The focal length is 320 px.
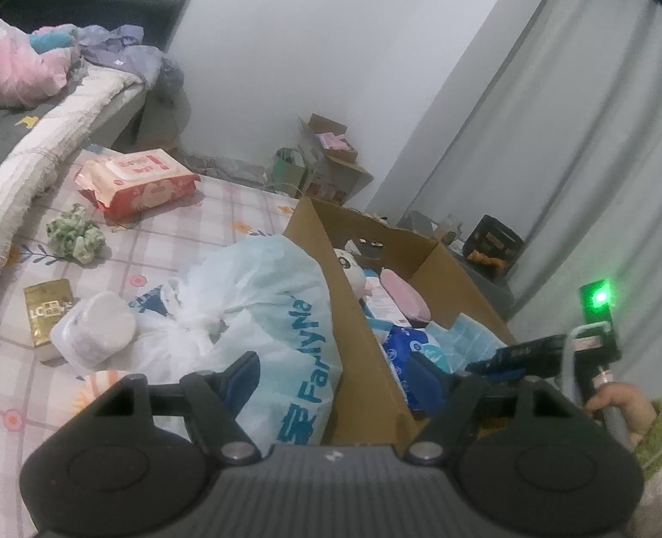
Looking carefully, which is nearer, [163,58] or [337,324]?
[337,324]

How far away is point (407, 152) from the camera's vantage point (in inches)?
64.58

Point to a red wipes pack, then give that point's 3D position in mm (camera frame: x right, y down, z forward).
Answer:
[138, 184], at (-277, -125, 387)

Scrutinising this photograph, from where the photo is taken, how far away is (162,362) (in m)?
0.204

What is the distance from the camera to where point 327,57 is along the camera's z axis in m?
1.643

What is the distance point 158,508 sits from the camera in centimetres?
3.7

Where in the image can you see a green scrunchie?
(74, 239)

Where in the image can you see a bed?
(52,120)

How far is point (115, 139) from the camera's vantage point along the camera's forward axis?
963mm

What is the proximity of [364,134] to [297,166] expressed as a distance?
0.495 meters

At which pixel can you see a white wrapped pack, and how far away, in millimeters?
(95,329), 188 millimeters

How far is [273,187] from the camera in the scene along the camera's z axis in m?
1.849

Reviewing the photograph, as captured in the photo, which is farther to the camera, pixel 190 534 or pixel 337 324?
pixel 337 324

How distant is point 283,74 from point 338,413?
192.2 centimetres

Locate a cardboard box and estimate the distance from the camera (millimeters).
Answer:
(364, 333), 266 millimeters

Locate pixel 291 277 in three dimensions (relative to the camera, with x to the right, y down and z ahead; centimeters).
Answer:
(-3.6, 0.7, 28.5)

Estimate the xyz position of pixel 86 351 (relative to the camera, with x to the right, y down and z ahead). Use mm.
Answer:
(-197, 63, 193)

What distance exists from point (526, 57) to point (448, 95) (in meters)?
0.578

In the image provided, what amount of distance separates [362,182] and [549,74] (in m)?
1.288

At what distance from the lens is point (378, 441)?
21.9 centimetres

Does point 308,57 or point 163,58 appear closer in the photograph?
point 163,58

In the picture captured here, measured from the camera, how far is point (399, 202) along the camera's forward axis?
1861 millimetres

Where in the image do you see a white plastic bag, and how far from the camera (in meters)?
[266, 299], 0.252 meters
